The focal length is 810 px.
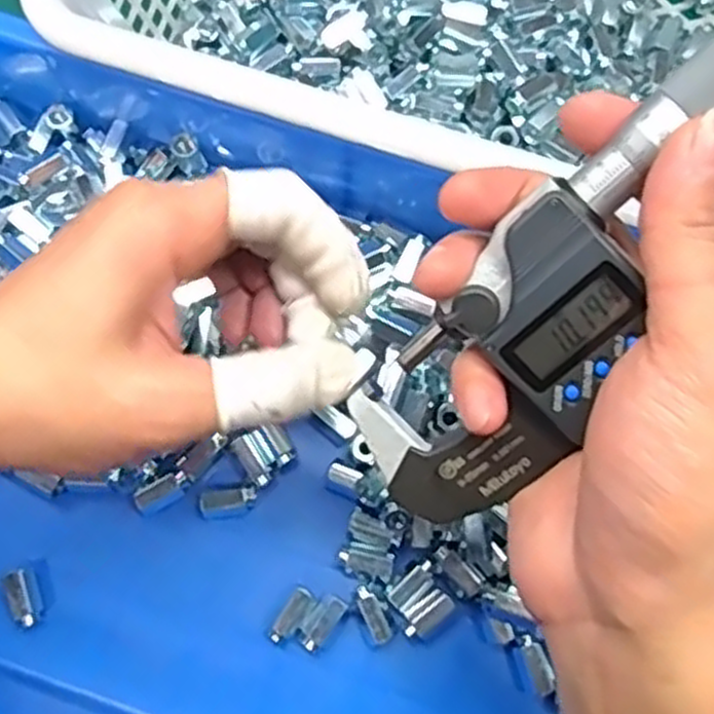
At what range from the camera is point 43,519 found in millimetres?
327

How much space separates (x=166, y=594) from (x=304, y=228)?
16.9 cm

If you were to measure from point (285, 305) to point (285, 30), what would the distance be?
0.514 feet

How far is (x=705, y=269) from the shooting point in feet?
0.572

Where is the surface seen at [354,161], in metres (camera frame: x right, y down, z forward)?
(-0.001, -0.078, 0.311)

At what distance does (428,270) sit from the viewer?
203mm

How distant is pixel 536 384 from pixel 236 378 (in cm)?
7.8

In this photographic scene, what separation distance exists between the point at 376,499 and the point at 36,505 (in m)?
0.137

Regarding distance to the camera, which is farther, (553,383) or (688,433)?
(553,383)

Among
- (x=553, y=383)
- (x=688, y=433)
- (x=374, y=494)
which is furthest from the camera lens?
(x=374, y=494)

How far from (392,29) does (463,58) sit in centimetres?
3.4

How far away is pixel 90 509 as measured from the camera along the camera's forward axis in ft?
1.073

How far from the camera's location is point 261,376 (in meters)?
0.216

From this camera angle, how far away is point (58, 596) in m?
0.323

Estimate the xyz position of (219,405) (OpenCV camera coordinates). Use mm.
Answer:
(-36, 11, 210)

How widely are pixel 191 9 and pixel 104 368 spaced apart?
0.233 m

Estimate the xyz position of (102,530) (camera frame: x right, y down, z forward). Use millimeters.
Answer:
(-102, 67, 326)

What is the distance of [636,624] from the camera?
17.7cm

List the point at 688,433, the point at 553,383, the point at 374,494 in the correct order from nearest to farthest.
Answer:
the point at 688,433 < the point at 553,383 < the point at 374,494

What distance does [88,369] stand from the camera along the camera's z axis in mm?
201

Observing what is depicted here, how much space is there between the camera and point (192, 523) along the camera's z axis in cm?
32.6
